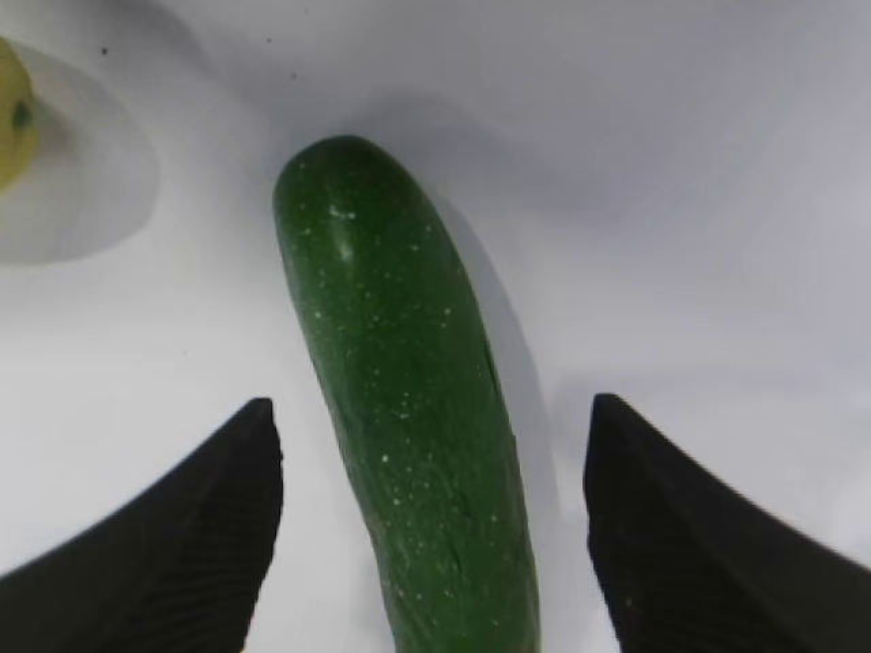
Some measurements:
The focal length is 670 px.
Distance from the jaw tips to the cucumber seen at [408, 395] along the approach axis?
23 mm

